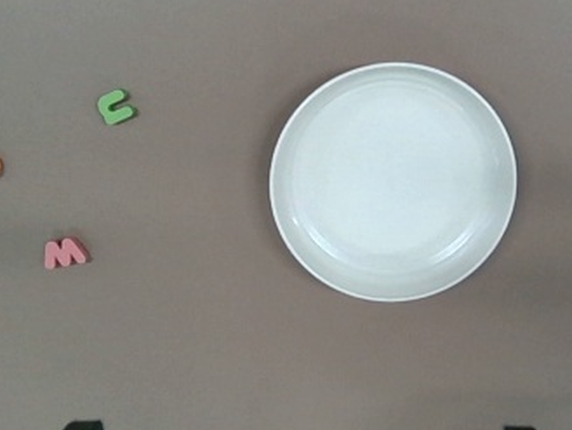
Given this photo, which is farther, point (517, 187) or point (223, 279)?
point (223, 279)

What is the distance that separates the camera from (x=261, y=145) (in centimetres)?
55.8

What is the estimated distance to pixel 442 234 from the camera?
1.852ft

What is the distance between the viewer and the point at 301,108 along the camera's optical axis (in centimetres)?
52.0

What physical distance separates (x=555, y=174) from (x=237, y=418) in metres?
0.363

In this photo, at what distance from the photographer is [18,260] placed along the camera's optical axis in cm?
60.7

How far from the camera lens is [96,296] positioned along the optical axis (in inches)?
24.12

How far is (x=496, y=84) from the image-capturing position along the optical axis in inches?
20.67

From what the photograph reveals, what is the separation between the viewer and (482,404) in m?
0.615

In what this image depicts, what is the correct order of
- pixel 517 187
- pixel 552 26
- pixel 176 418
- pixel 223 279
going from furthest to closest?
pixel 176 418 > pixel 223 279 > pixel 517 187 > pixel 552 26

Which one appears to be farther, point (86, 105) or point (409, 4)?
point (86, 105)

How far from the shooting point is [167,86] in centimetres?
54.9

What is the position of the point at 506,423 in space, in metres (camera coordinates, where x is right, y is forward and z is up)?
(0.208, 0.619, -0.196)

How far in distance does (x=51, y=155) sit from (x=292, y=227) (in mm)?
208

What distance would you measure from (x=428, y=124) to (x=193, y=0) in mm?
209

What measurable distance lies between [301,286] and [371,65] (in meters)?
0.201

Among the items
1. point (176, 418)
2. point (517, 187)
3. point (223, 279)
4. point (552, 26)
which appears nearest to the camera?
point (552, 26)

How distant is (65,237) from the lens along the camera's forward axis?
0.597m

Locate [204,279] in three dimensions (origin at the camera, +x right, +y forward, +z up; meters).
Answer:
(-0.069, 0.599, -0.056)

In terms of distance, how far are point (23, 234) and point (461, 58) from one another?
39.6 cm

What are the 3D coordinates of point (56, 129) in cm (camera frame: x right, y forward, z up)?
(-18.6, 56.8, 7.0)

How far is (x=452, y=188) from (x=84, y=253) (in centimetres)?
31.9

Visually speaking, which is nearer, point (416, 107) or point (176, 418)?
point (416, 107)
